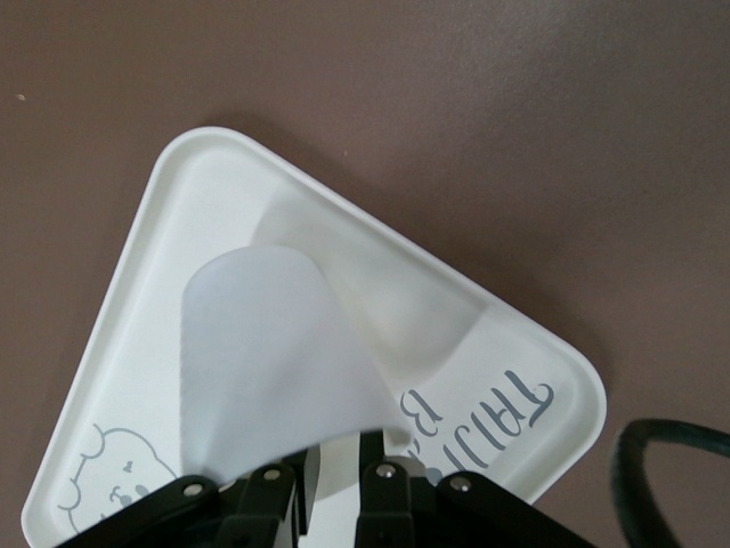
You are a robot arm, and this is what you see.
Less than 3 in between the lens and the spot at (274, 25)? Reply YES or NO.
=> NO
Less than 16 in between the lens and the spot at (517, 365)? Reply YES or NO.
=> YES
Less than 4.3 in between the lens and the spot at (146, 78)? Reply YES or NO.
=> NO
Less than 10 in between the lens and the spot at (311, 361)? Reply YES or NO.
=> YES
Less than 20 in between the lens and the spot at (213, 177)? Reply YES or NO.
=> YES
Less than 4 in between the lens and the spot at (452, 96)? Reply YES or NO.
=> NO
